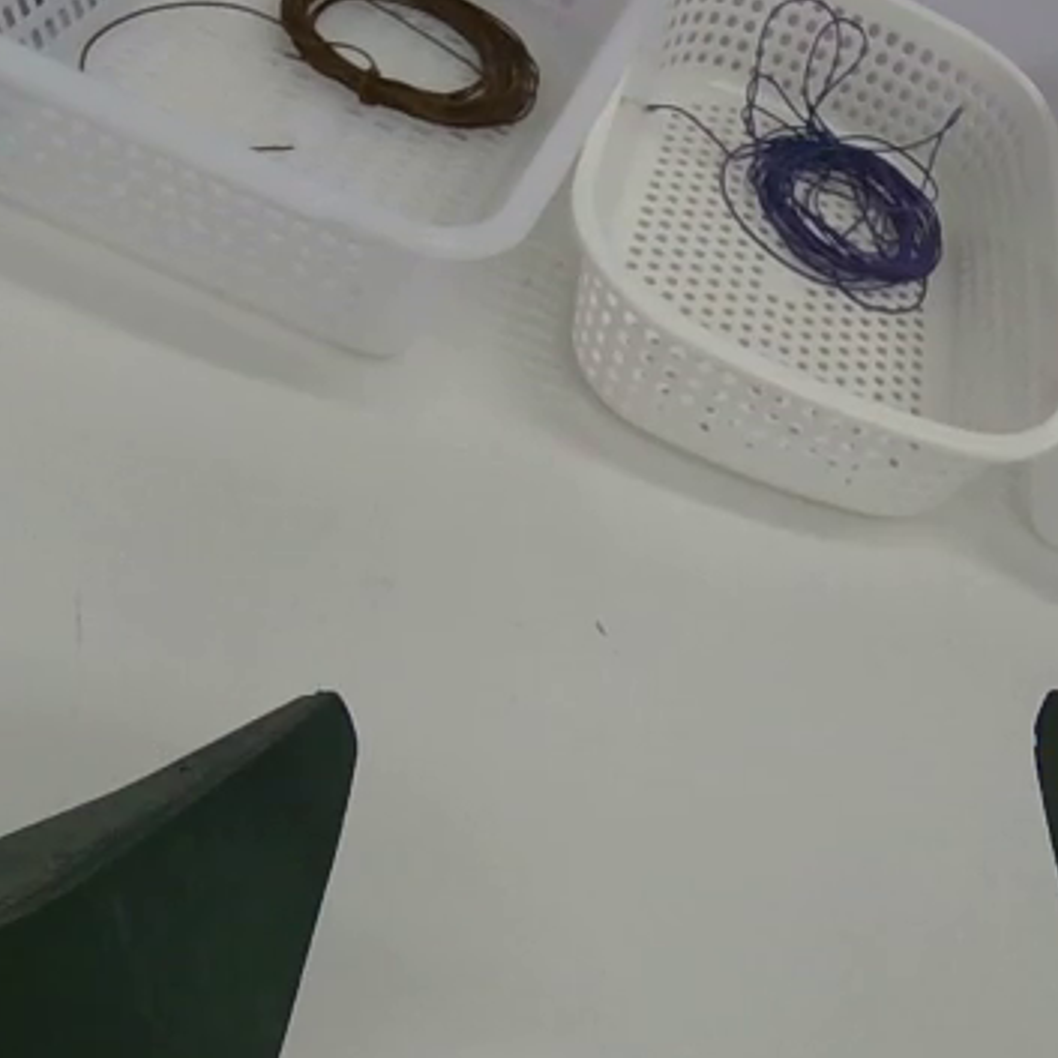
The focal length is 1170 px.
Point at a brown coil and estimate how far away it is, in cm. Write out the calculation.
Pixel: (505, 85)
Opposite edges: (283, 10), (537, 79)
Span in pixels = sqrt((537 - 283)^2 + (79 - 10)^2) = 263 px
True span ≈ 13.2 cm
Depth = focal length * true span / span in pixels = 1170 * 13.2 / 263 = 58.7 cm
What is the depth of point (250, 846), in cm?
11.8
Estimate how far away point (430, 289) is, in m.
0.45
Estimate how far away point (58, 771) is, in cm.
36.8
